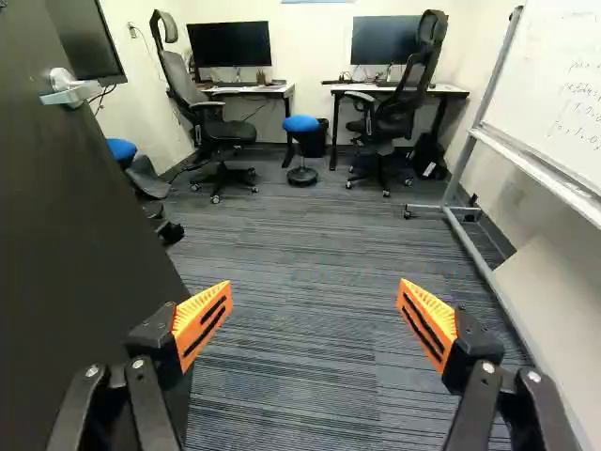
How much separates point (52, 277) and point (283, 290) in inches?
37.95

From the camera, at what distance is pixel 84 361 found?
1.439 feet

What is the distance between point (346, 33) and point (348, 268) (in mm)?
2380

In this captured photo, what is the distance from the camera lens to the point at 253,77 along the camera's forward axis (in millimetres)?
2512

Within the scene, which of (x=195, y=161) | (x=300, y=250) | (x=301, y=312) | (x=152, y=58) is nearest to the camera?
(x=301, y=312)

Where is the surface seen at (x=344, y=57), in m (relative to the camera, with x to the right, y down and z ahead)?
(0.378, -1.869, 2.334)

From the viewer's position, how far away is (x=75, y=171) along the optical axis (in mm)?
496

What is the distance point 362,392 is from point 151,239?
994 mm

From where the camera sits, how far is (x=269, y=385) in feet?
3.009

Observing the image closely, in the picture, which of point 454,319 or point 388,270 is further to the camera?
point 388,270

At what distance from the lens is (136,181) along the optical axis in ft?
6.095

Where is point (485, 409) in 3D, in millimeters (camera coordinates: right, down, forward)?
(70, 68, 86)

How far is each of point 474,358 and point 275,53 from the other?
10.105 feet

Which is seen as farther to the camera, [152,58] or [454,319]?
[152,58]

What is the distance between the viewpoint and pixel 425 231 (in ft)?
5.453

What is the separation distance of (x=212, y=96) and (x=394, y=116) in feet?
5.828

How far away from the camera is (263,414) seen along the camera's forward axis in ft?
2.772

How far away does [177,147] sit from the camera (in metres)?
2.497

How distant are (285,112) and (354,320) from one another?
2.374m

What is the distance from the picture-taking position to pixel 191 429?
80.7 cm

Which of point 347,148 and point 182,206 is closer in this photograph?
point 182,206

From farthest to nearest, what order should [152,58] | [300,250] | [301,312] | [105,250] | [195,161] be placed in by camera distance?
[195,161] > [152,58] > [300,250] > [301,312] > [105,250]

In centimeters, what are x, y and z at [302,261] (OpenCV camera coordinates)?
(-3.5, 16.6, 144.4)
